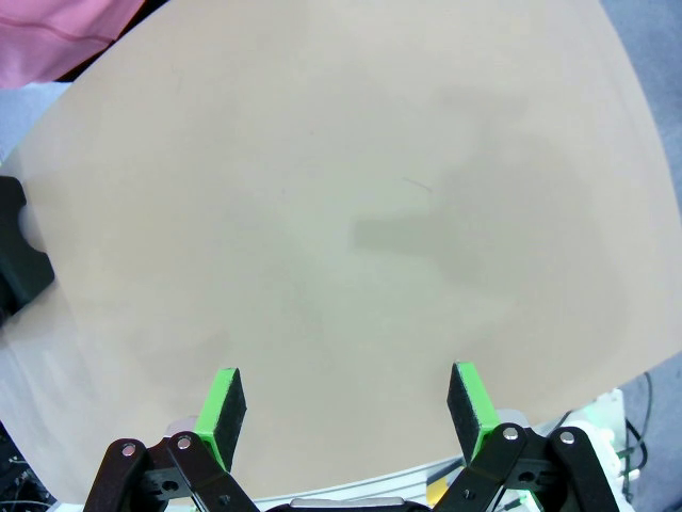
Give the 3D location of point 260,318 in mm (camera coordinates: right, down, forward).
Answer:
(-82, 55, 389)

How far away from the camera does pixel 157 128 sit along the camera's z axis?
36.2 cm

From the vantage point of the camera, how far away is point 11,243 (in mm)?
370

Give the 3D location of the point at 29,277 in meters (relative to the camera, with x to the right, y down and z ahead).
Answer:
(-0.403, 0.017, 0.385)

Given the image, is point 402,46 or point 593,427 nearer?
point 402,46

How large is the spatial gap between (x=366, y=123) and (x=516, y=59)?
0.508ft

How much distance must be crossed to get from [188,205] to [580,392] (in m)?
0.47

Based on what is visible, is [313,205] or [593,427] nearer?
[313,205]

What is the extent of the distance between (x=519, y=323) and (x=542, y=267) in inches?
2.35

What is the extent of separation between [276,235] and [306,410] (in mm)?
194

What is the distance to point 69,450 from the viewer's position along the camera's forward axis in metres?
0.52

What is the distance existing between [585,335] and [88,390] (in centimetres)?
64.7

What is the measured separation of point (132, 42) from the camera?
0.34m

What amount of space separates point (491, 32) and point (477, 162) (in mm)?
127

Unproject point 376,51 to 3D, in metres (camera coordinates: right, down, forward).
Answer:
(0.032, -0.192, 0.313)

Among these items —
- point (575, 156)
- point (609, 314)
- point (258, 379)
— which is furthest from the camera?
point (258, 379)

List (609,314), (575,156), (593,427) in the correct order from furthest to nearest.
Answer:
(593,427) > (609,314) > (575,156)

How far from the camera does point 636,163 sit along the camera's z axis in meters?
0.29

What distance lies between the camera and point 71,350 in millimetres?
454

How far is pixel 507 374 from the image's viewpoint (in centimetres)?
36.1

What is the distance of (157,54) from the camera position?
34.3 cm

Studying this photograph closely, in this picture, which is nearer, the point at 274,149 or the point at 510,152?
the point at 510,152

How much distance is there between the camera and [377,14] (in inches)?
11.96
